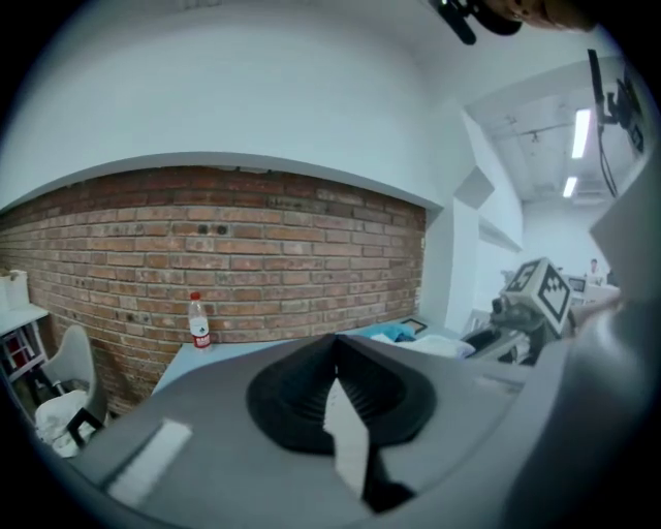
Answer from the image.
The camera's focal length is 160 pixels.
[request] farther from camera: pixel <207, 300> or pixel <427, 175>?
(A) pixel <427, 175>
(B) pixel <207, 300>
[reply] A
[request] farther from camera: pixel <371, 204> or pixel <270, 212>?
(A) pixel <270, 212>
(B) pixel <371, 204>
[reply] B
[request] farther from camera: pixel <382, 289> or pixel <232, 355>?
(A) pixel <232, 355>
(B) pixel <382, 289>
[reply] B
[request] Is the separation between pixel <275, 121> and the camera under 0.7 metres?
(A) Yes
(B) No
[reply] A
